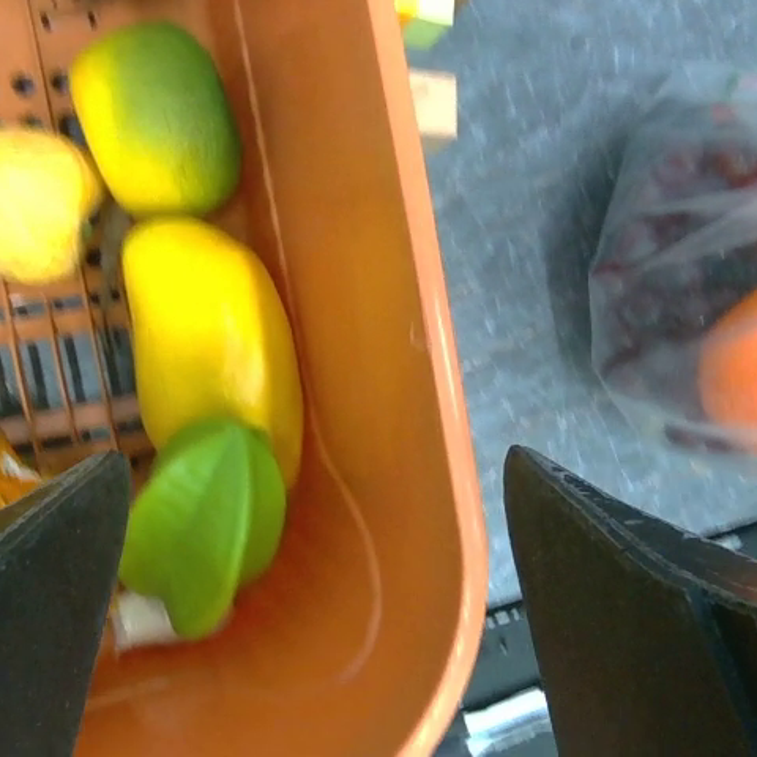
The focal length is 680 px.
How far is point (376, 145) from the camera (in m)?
0.186
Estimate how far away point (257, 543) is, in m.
0.231
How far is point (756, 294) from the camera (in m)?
0.274
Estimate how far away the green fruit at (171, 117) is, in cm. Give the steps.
True span ≈ 5.2 cm
Edge pixels: (89, 146), (226, 99)
Apparent span = √((226 - 89)² + (146 - 99)²) = 145 px
Depth = focal length × true span / apparent span = 680 × 5.2 / 145 = 24.4 cm
